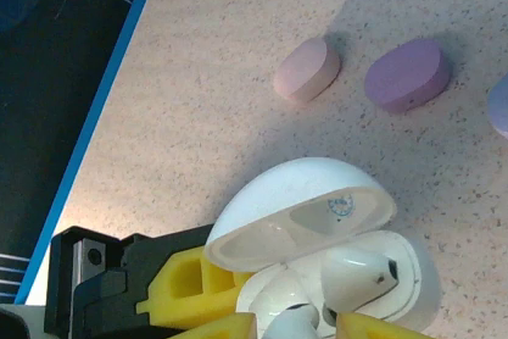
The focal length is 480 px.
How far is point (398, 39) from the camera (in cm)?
37.0
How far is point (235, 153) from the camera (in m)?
0.456
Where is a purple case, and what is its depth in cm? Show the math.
Pixel: (411, 74)
Endpoints: (369, 98), (444, 57)
Span in pixels = √((444 - 369)² + (98 - 57)²) = 85 px
Real span ≈ 5.7 cm
Distance = focal length × real span / span in pixels = 480 × 5.7 / 85 = 32.2 cm
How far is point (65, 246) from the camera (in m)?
0.161
